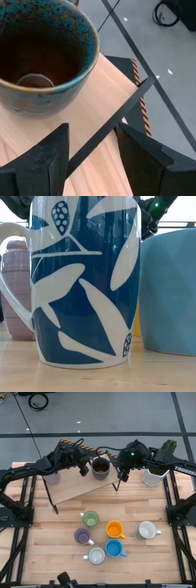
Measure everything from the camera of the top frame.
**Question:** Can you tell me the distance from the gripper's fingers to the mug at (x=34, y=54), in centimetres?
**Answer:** 12.8

